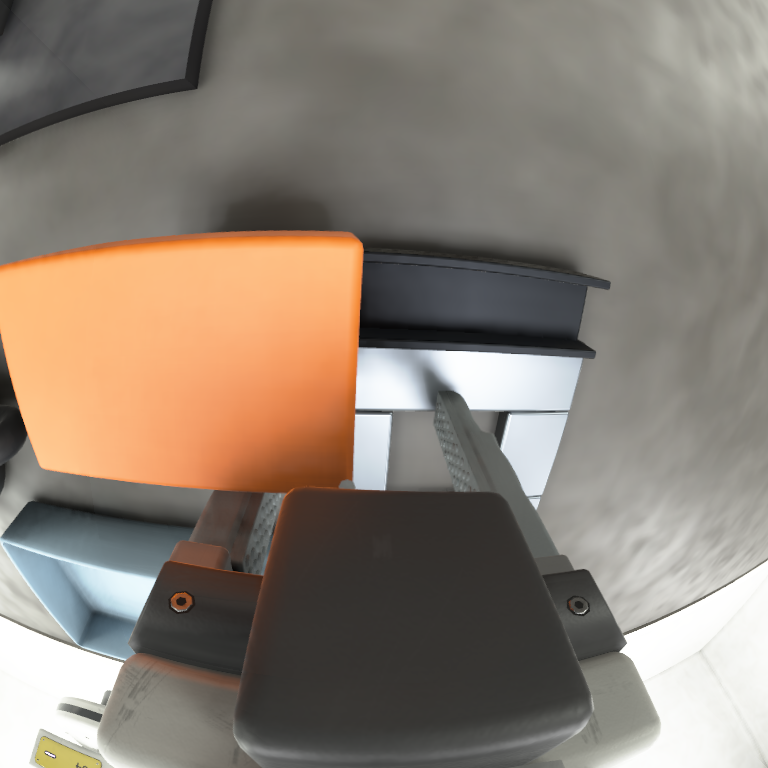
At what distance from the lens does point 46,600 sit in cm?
17.6

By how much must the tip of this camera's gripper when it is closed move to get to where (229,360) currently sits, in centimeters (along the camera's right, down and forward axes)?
(-2.0, -1.3, -10.7)

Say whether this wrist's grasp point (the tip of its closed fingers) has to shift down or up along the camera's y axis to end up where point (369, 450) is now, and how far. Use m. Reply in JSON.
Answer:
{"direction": "down", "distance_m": 0.022}

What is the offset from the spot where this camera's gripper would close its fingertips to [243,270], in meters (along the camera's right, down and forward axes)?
(-0.016, -0.026, -0.113)

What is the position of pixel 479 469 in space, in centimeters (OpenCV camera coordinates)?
(2.9, 2.6, 11.2)

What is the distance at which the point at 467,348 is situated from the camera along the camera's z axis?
14.6cm

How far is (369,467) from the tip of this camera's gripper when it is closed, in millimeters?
34

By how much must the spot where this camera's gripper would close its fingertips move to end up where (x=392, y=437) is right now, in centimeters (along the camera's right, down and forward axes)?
(1.0, 1.8, 2.1)

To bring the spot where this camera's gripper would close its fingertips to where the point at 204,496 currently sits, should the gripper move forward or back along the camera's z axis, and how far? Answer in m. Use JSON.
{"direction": "forward", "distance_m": 0.025}

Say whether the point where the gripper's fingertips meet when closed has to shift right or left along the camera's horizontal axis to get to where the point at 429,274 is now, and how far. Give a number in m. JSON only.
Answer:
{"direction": "right", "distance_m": 0.024}

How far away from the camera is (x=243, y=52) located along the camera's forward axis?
109 millimetres

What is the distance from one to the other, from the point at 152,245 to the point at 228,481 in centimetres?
4.7

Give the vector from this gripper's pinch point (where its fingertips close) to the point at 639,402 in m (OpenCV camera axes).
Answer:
(0.164, 0.003, 0.031)

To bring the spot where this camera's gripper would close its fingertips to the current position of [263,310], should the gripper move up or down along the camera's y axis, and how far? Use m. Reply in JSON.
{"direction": "up", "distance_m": 0.020}

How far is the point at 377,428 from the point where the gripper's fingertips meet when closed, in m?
0.01

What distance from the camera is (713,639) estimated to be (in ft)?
11.60

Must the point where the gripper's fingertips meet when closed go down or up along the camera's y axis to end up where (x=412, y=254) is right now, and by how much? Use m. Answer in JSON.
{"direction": "up", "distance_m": 0.054}

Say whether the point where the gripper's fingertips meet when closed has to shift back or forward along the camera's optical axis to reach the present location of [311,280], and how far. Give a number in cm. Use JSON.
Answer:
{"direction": "back", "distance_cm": 11.1}

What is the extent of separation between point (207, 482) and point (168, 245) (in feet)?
0.15

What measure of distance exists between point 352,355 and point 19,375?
7.4cm
